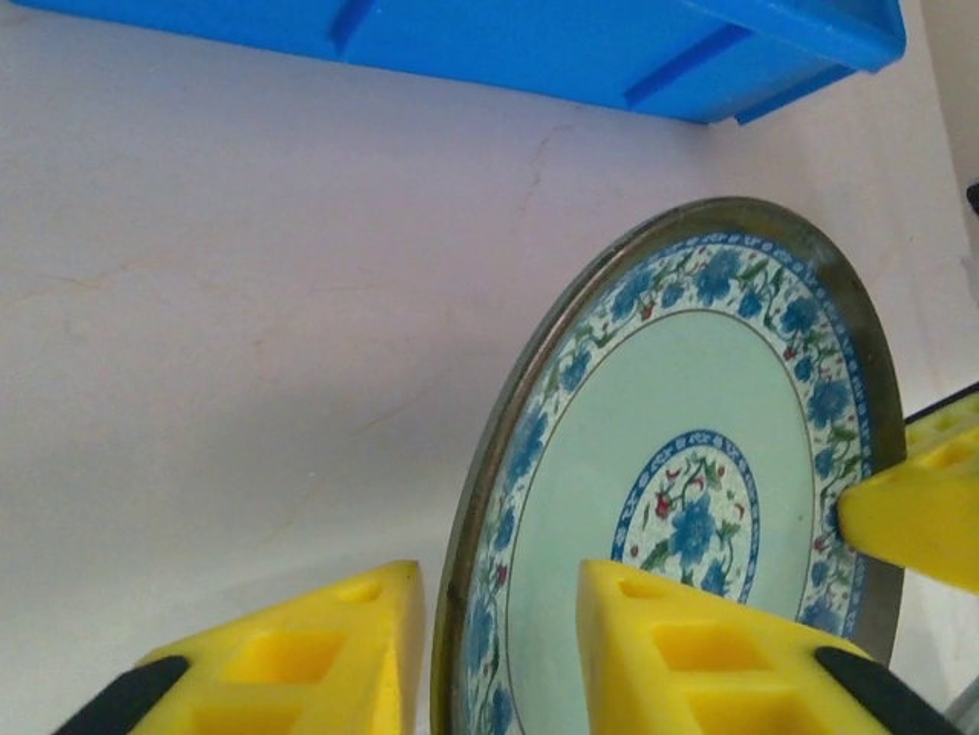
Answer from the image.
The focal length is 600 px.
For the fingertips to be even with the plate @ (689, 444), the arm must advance two inches.
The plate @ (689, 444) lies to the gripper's right.
